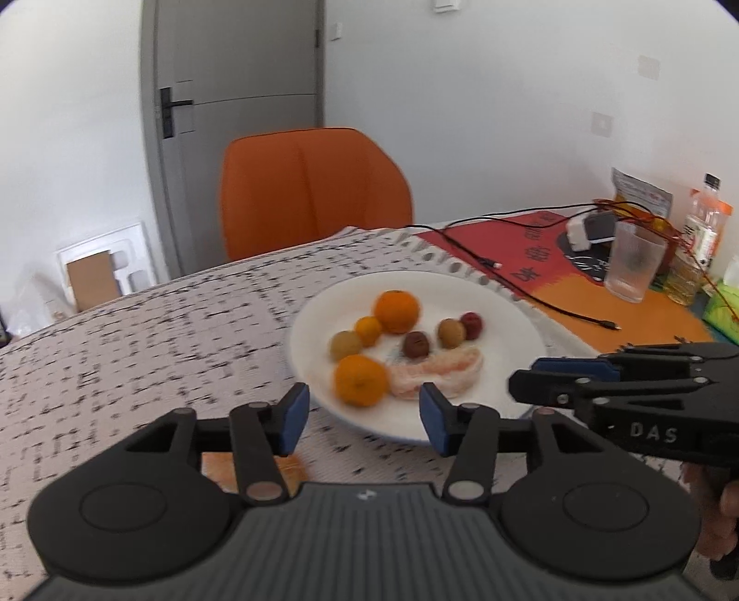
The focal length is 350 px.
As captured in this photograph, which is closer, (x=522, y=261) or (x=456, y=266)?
(x=456, y=266)

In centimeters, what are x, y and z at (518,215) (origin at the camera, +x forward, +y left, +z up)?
(69.4, -34.0, 20.7)

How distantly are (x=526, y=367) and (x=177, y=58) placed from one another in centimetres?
165.4

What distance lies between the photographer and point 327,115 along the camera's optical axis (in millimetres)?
1522

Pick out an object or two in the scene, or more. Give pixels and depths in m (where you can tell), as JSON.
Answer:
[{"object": "clear plastic cup", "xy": [635, 261]}, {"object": "peeled pomelo segment", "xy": [437, 372], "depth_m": 0.247}]

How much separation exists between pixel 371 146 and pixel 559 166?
19.07 inches

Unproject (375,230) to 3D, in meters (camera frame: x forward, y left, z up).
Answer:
(0.556, -0.015, 0.127)

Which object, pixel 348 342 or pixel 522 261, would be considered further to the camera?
pixel 522 261

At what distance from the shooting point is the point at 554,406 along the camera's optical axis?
150 mm

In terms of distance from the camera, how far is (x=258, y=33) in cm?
115.3

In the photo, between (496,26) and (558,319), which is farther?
(496,26)

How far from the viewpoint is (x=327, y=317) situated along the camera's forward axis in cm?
29.8

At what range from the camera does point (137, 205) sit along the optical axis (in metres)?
1.251

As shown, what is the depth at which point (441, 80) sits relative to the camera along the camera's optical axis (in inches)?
36.04

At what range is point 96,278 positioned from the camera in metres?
1.203

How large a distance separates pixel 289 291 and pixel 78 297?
57.81 inches

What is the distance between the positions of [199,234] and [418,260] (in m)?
1.380

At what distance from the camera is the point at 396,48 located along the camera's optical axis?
1.001 m
